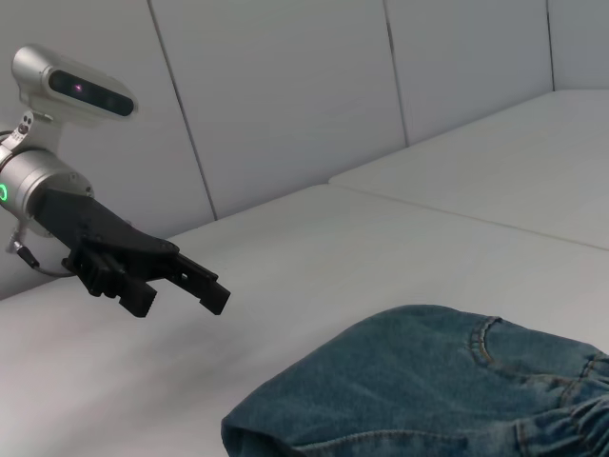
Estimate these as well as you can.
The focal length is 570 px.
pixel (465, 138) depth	1027 millimeters.
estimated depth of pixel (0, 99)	736 millimeters.
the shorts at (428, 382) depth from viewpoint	363 millimeters.
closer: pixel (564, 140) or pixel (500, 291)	Pixel (500, 291).
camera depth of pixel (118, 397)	488 millimeters.
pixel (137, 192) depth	841 millimeters.
